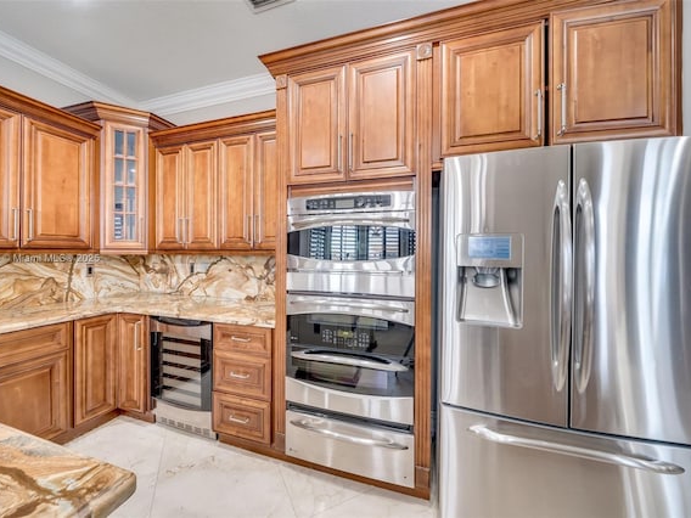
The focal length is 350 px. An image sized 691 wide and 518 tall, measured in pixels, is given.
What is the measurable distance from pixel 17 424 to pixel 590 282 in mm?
3020

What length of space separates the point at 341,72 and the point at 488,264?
1313 millimetres

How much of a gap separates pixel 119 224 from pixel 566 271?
9.99 feet

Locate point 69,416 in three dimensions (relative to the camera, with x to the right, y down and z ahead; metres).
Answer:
(-1.83, 1.04, 2.22)

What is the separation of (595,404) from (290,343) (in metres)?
1.45

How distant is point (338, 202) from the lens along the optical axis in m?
1.93

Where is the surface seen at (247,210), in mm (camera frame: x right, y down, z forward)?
(-743, -363, 2586)

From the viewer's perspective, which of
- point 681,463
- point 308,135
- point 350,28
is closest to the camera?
point 681,463

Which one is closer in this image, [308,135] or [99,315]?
[308,135]

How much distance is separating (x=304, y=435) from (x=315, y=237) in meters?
1.14

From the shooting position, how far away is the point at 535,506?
1.40 m

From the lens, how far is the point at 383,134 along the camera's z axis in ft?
6.11

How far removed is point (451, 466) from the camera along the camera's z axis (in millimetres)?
1529

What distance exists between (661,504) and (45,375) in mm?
3106

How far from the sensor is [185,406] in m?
2.39

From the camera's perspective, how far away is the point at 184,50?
2.53m

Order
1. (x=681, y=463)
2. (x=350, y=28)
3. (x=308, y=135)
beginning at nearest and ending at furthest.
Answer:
1. (x=681, y=463)
2. (x=308, y=135)
3. (x=350, y=28)

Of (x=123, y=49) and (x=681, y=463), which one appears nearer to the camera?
(x=681, y=463)

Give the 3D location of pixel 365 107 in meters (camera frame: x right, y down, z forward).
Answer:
(0.11, -0.82, 1.88)

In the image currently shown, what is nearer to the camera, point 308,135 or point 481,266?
point 481,266

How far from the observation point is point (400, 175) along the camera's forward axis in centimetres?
184

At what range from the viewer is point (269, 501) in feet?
5.94

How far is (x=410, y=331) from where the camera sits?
180 cm
